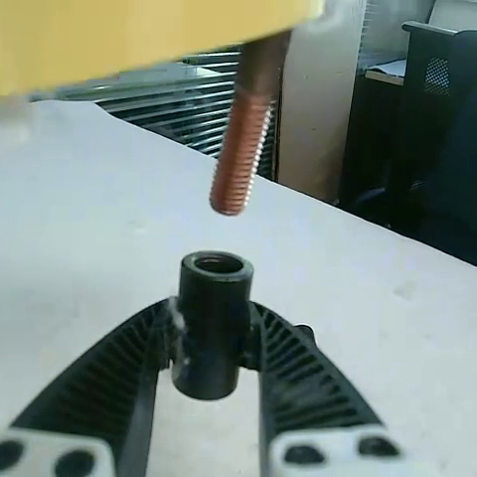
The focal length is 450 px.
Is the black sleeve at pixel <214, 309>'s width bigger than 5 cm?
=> no
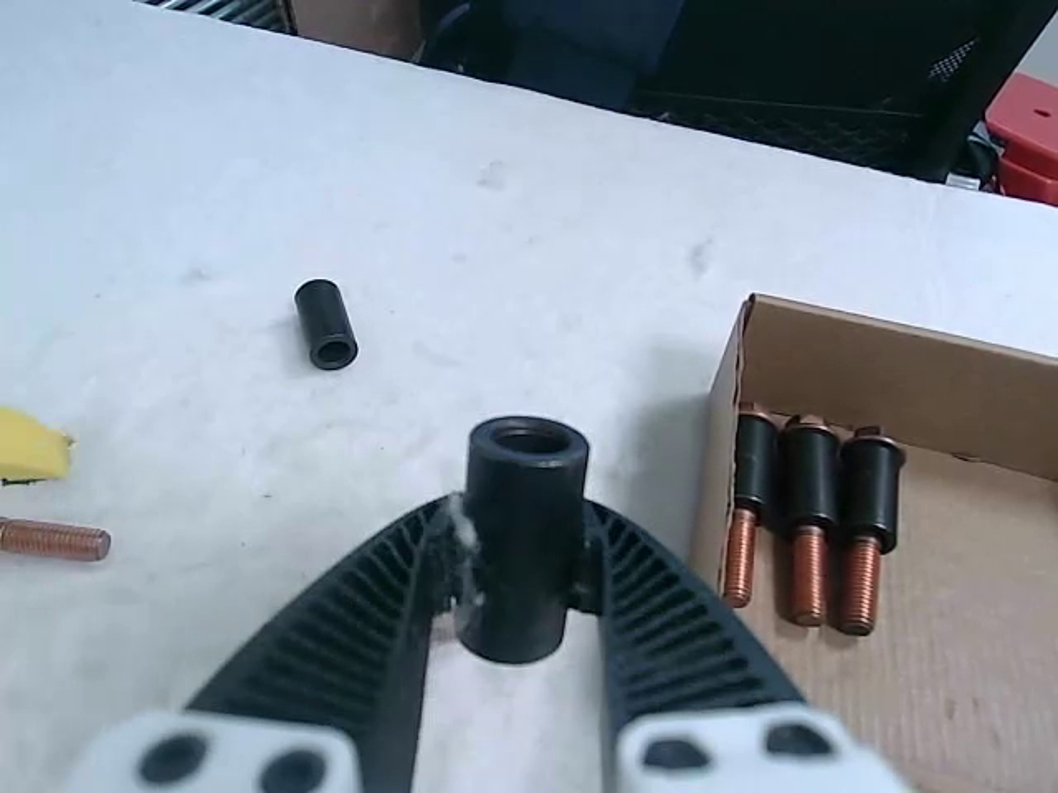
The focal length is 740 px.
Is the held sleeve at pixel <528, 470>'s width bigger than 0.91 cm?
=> yes
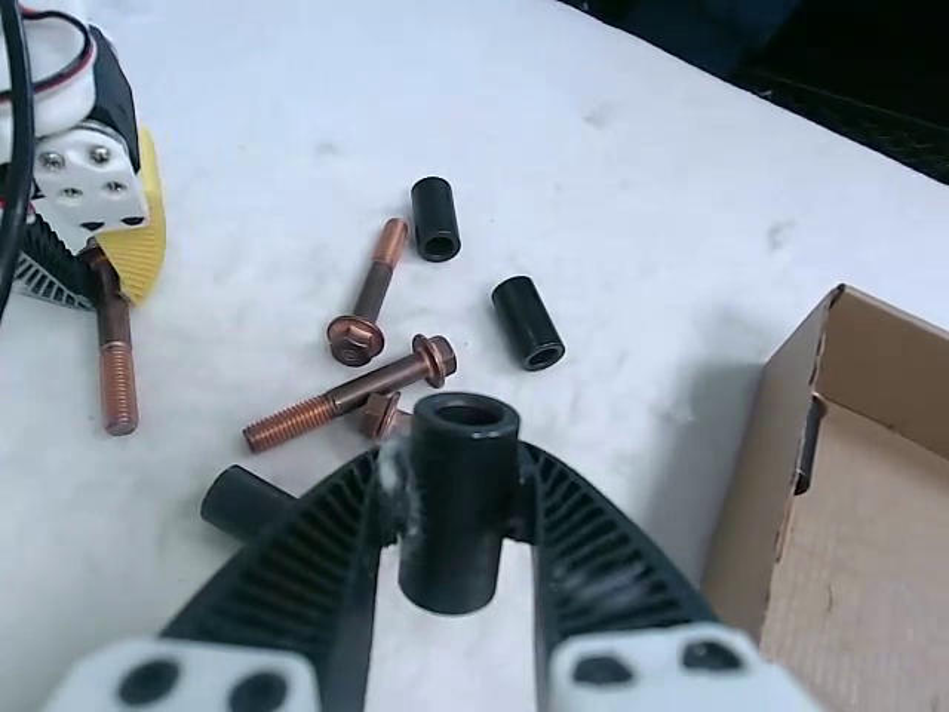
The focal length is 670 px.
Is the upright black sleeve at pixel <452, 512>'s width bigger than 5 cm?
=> no
